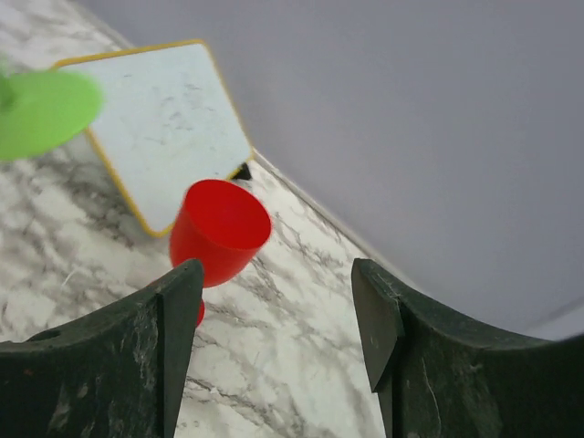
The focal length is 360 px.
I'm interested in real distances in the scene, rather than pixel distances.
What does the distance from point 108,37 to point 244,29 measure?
0.924 feet

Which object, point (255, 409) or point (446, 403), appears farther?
point (255, 409)

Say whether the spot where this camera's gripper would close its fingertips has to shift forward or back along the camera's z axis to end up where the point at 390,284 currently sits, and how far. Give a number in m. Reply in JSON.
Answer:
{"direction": "back", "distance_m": 0.040}

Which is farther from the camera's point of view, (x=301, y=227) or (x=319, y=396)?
(x=301, y=227)

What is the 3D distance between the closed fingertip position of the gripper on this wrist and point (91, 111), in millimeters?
124

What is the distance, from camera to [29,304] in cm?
33.7

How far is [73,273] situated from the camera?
14.82 inches

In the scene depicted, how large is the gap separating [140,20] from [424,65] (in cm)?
54.4

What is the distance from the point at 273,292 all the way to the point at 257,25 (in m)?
0.45

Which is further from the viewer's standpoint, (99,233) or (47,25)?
(47,25)

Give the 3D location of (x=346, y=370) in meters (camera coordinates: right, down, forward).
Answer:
(0.072, 0.205, 0.491)

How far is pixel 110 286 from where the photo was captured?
1.278 feet

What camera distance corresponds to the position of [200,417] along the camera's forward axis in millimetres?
355

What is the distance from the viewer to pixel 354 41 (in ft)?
1.86

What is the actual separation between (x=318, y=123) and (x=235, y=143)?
0.16 metres

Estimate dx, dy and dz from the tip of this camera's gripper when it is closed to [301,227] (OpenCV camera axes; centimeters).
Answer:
(2.1, -0.6, 49.1)

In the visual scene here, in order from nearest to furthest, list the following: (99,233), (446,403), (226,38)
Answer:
(446,403), (99,233), (226,38)

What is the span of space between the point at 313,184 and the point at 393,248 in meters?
0.20

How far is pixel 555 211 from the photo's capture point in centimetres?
56.8

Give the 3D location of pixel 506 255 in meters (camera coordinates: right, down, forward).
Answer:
(0.378, 0.062, 0.631)

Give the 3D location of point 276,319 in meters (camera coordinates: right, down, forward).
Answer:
(-0.023, 0.133, 0.482)

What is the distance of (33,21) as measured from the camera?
1.968ft

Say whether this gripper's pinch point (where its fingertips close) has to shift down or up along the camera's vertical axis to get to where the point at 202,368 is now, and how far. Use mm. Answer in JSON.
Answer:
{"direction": "down", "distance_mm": 142}

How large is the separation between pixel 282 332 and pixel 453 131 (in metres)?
0.41

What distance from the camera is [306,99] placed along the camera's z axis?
0.64 metres

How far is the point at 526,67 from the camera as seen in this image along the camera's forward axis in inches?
19.61

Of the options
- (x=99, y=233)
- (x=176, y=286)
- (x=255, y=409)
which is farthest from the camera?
(x=99, y=233)
